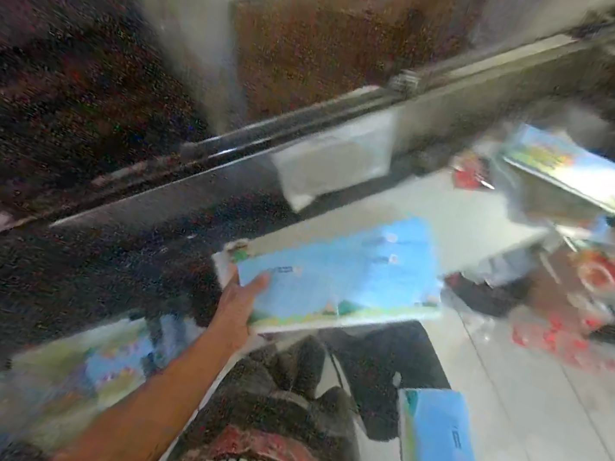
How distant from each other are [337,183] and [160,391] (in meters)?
0.578

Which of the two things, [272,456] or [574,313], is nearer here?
[272,456]

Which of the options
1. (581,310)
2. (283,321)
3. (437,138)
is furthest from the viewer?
(581,310)

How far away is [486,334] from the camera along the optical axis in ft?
3.859

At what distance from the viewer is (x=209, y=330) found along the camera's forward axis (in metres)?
0.420

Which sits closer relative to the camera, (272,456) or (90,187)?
(272,456)

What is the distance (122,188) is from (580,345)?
1515 mm

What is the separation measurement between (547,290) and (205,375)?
1.195 metres

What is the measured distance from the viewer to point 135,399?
0.345 m

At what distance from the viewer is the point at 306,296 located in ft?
1.454

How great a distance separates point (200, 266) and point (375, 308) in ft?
1.363

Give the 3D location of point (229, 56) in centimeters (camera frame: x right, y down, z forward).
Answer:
(-25.3, -56.9, 91.1)

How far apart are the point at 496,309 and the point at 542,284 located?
18.8 cm

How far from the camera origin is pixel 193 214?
60.6 cm

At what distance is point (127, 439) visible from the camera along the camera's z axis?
13.00 inches

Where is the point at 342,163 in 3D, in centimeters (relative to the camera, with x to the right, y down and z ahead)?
(9.1, -17.3, 72.0)

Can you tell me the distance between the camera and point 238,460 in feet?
0.979

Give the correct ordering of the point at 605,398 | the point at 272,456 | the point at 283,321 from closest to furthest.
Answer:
1. the point at 272,456
2. the point at 283,321
3. the point at 605,398

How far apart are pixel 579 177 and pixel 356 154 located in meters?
0.504

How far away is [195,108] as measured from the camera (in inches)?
33.43

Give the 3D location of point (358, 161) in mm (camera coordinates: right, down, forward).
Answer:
(133, -180, 728)

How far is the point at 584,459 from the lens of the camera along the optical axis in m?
1.141
